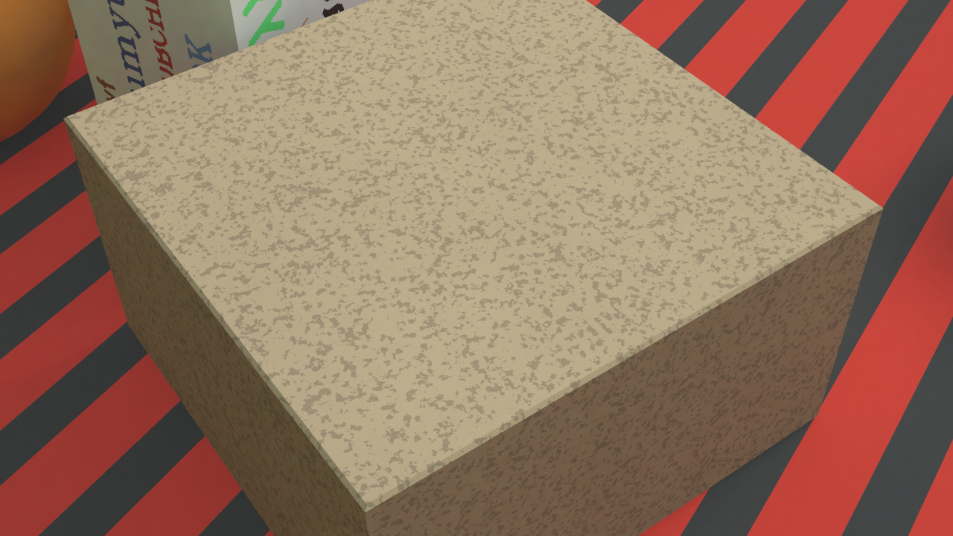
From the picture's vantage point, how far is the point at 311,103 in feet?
0.906

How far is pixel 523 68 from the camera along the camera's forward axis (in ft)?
0.936

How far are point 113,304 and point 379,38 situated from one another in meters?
0.107

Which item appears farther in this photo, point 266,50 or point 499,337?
point 266,50

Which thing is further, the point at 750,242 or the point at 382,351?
the point at 750,242

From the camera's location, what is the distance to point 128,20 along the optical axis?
31.5cm

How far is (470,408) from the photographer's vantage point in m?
0.213

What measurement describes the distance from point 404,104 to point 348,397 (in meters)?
0.086

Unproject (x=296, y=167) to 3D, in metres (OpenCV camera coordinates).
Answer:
(-0.039, -0.022, 0.260)

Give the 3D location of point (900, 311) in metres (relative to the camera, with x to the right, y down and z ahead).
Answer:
(0.116, 0.012, 0.327)

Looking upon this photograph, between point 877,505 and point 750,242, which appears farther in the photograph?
point 877,505

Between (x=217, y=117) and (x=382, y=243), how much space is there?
5.8 cm

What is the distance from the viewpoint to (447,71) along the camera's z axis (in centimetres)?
28.5

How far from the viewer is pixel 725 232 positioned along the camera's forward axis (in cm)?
24.5

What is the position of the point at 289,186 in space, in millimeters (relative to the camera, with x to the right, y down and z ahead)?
(-40, -17, 256)

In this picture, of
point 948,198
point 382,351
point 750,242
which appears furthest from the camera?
point 948,198

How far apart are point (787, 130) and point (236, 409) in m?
0.212

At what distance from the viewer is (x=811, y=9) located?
0.432 meters

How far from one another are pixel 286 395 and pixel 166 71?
13.7cm

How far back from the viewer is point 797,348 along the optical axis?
0.877 ft

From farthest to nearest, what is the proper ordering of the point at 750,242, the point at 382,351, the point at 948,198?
1. the point at 948,198
2. the point at 750,242
3. the point at 382,351

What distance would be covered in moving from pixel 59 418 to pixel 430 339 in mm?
126

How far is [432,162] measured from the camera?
0.856 ft
